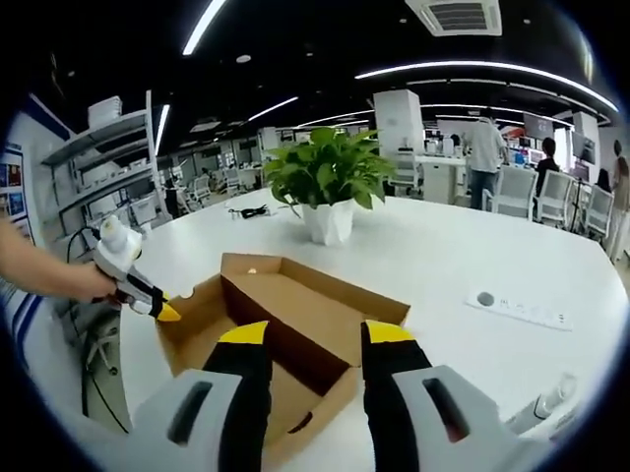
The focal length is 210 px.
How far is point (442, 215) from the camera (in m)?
0.686
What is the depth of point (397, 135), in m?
4.792
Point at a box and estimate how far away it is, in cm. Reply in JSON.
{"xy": [313, 312], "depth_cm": 28.9}
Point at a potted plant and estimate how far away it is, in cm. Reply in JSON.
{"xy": [329, 172], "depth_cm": 44.8}
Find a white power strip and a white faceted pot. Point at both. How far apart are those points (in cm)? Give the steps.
White power strip: pixel (484, 300), depth ~ 28.7 cm
White faceted pot: pixel (329, 223), depth ~ 57.1 cm
Offset across the image ~ 33.0 cm
Depth offset = 57.1 - 28.7 = 28.4 cm
Total distance = sqrt(offset across the image**2 + depth offset**2) = sqrt(33.0**2 + 28.4**2) = 43.5 cm
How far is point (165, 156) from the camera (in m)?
4.803
